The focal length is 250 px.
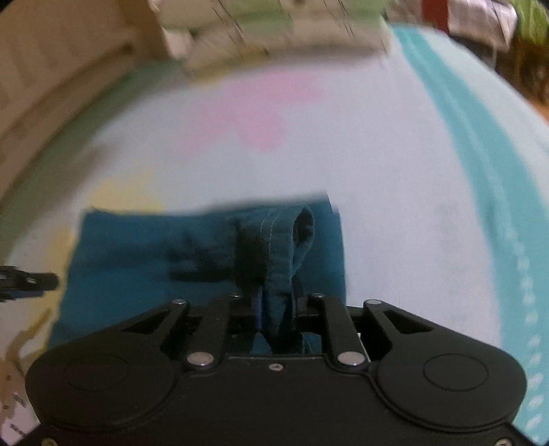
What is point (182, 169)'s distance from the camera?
0.311 meters

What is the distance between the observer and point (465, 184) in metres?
0.204

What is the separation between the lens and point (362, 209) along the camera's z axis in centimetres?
21.3

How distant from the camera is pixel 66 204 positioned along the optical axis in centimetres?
34.7

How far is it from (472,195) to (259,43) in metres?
0.556

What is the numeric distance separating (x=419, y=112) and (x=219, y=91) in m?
0.383

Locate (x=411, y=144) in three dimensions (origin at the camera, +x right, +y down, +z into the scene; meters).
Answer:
(0.155, -0.094, 0.256)

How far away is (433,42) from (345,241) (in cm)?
85.6

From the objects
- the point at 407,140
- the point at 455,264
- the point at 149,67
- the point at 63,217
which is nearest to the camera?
the point at 455,264

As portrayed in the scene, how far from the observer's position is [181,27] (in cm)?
48.2

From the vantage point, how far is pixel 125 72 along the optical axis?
907mm

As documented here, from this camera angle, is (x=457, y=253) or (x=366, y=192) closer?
(x=457, y=253)

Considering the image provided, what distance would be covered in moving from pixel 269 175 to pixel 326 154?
0.220 feet

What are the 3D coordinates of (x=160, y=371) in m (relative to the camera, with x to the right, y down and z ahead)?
(-0.027, 0.034, 0.048)

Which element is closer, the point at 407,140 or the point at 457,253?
the point at 457,253

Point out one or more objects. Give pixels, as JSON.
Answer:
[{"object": "teal pants", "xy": [205, 254]}]

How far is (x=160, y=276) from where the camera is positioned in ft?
0.611

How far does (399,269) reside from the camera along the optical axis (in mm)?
172
